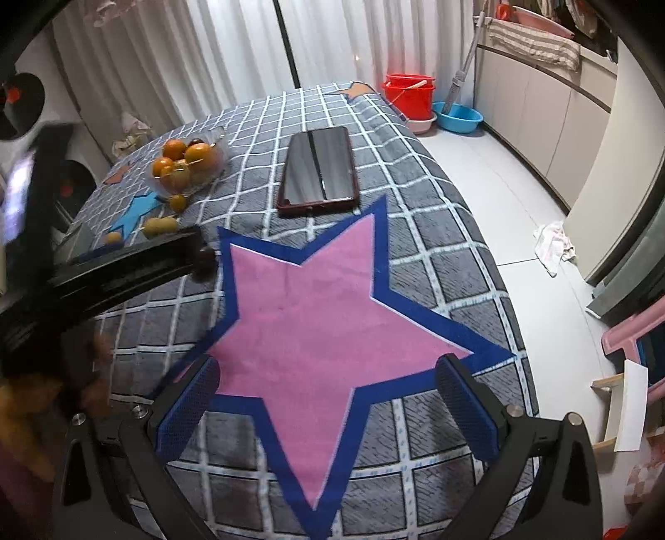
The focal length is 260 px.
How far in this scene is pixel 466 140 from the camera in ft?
4.005

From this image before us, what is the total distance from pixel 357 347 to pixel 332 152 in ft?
0.692

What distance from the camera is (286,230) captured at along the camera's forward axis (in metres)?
0.205

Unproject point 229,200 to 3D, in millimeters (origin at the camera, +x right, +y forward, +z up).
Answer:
(-103, 250, 89)

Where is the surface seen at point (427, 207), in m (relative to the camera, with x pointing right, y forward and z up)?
(0.083, 0.191, 0.062)

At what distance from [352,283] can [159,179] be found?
249 mm

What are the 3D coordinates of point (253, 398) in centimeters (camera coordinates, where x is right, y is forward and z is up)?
(-4.4, 13.8, -6.9)

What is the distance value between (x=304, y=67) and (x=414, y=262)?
1.544m

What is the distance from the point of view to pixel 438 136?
126.6 centimetres

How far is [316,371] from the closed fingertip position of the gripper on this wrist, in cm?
2.0

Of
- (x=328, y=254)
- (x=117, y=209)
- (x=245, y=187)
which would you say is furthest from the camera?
(x=117, y=209)

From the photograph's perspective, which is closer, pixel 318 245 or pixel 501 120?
pixel 318 245

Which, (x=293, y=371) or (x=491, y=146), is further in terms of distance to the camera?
(x=491, y=146)

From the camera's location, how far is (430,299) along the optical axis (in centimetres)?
15.1

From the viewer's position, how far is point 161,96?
103.8cm

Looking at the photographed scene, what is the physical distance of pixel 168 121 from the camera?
4.047ft

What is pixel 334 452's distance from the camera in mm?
115

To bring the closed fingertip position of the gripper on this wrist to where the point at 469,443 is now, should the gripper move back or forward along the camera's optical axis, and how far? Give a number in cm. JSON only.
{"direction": "back", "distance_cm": 6.2}

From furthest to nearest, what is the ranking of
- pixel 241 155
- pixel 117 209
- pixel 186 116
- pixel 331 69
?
pixel 186 116
pixel 331 69
pixel 117 209
pixel 241 155

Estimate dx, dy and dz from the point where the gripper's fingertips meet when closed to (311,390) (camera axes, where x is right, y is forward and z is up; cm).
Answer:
(-0.9, 0.7, -2.4)

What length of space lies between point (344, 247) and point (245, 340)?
3.77 inches

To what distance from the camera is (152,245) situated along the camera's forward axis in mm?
102

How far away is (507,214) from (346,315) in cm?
109.8

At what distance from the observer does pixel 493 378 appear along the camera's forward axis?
4.49 inches

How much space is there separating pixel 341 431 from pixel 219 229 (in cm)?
19.8

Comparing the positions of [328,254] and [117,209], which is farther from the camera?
[117,209]

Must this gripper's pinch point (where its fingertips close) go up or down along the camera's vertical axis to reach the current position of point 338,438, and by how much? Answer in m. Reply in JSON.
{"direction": "down", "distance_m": 0.046}
